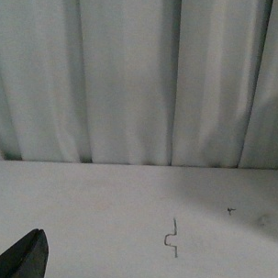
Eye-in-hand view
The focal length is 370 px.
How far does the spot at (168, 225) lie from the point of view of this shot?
The camera is 18.5 in from the spot at (168, 225).
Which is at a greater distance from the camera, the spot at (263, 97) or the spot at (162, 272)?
I'd go with the spot at (263, 97).
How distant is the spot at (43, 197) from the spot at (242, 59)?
Close to 13.2 in.
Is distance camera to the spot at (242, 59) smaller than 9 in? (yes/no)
no
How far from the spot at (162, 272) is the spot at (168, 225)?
That's roughly 3.1 in.
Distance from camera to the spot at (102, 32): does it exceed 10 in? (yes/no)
yes
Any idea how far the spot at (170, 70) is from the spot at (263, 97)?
5.4 in
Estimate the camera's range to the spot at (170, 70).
The camera is 19.9 in from the spot at (170, 70).
